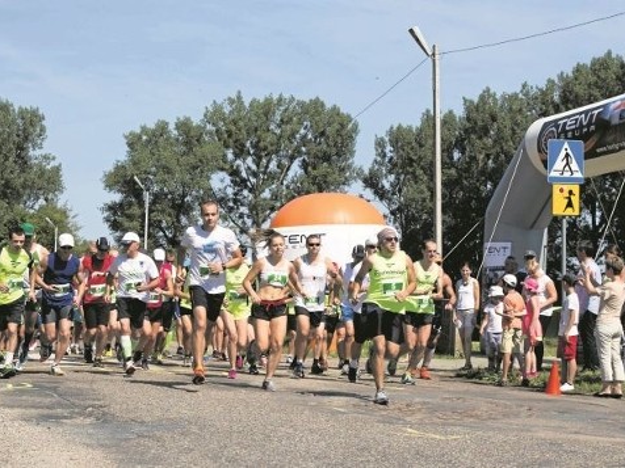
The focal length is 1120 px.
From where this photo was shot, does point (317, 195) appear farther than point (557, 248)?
No

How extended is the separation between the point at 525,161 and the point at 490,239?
1.97 metres

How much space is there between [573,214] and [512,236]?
6764 mm

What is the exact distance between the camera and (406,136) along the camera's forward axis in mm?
72591

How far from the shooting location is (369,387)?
1368 cm

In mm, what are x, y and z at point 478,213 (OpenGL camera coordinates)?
(9114, 1154, -61855)

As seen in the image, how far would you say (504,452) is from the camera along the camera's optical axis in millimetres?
7711

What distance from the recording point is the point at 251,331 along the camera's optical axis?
17.5 metres

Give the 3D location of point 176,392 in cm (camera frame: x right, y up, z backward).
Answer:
(-141, -165, -1161)

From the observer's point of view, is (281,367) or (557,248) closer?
(281,367)

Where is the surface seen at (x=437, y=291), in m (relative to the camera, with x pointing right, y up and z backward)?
(1.73, -0.80, -15.51)

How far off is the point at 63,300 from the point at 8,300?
69cm

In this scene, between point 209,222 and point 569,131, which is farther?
point 569,131

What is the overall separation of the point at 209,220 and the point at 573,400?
15.3 ft

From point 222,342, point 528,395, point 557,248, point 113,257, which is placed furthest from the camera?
point 557,248

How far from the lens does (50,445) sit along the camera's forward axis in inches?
302

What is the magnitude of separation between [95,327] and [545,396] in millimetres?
6314

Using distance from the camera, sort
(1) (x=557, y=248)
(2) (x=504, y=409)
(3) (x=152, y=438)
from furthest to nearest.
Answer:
(1) (x=557, y=248) > (2) (x=504, y=409) > (3) (x=152, y=438)

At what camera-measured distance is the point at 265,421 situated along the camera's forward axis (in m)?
9.16

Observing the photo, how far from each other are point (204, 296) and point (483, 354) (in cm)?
1117

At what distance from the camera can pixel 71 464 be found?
22.6 ft

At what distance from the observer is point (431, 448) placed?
783cm

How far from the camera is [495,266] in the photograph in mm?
24400
